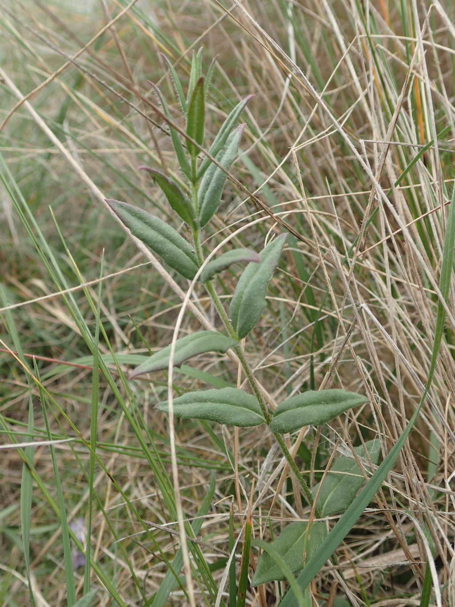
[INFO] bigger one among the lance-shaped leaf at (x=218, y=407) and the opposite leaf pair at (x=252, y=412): opposite leaf pair
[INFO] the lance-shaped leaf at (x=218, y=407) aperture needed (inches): 0.5
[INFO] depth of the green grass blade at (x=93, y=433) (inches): 13.6
